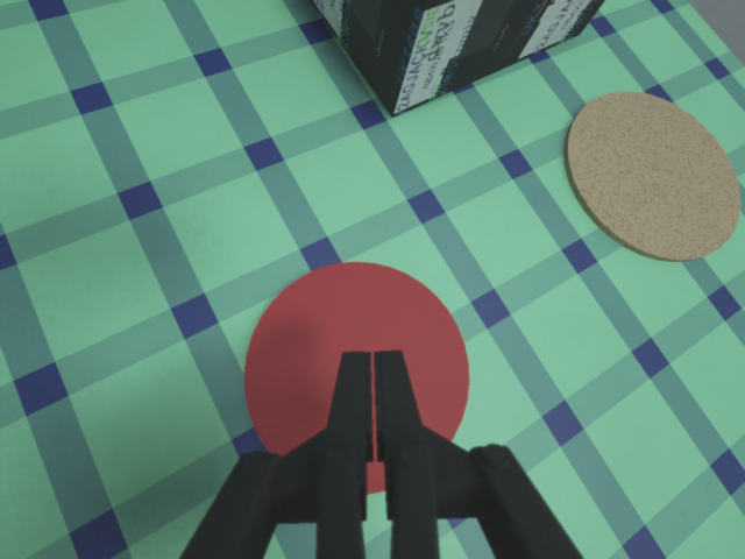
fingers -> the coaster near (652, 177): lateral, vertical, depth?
right: 6.1 inches / up: 1.1 inches / forward: 4.9 inches
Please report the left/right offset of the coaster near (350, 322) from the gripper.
left: 0.3 inches
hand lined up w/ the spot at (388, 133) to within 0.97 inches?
no
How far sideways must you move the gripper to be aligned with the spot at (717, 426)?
right: 6.3 inches
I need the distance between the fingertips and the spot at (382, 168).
approx. 4.6 inches
